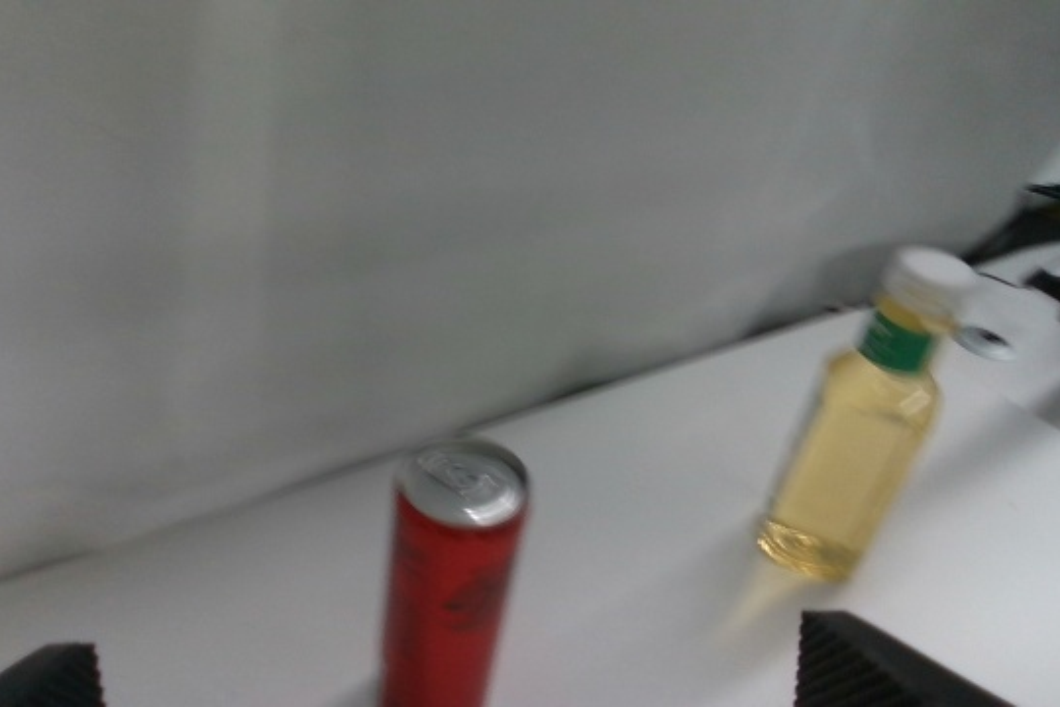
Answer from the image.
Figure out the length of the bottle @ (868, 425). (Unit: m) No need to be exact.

approx. 0.18 m

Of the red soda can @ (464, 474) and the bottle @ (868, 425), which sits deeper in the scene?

the bottle

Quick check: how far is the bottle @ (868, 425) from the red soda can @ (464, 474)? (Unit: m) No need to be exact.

approx. 0.24 m

